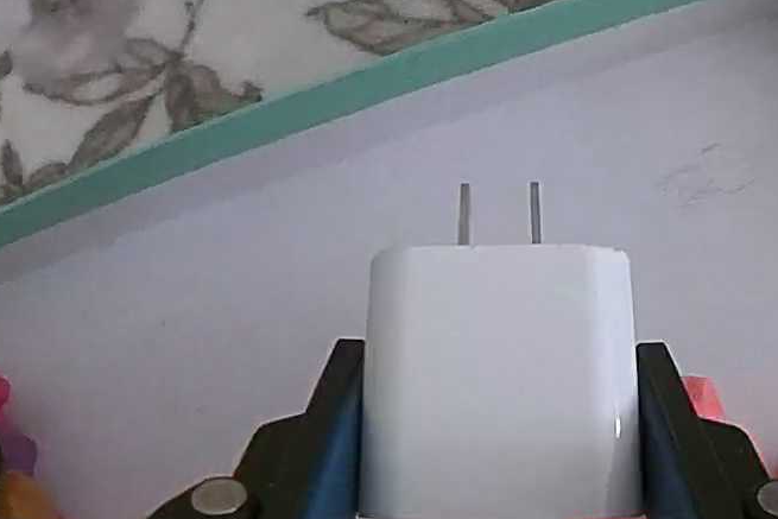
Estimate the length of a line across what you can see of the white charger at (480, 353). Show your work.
True span: about 4.0 cm
Opposite edges: (365, 355), (633, 351)
Span in the image = sqrt((633 - 365)^2 + (355 - 351)^2) = 268 px
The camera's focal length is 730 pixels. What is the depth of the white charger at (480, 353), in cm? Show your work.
Distance = focal length * true span / span in the image = 730 * 4.0 / 268 = 10.9 cm
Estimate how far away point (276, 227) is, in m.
0.18
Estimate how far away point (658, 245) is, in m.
0.17
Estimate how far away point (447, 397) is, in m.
0.10
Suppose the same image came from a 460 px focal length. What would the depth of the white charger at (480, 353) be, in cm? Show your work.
Distance = focal length * true span / span in the image = 460 * 4.0 / 268 = 6.9 cm
